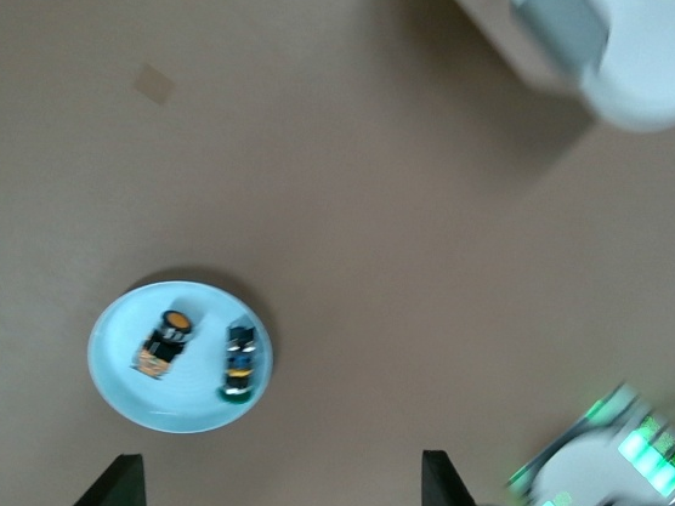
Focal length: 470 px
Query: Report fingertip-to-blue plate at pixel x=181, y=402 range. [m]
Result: 0.406
